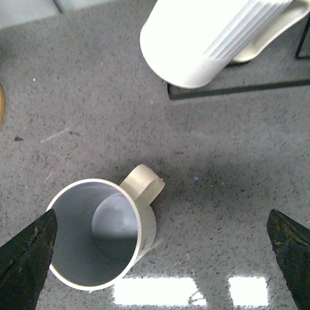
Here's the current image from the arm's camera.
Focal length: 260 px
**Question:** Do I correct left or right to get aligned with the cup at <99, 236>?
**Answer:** Left.

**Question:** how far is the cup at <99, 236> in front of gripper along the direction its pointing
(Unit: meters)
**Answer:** 0.129 m.

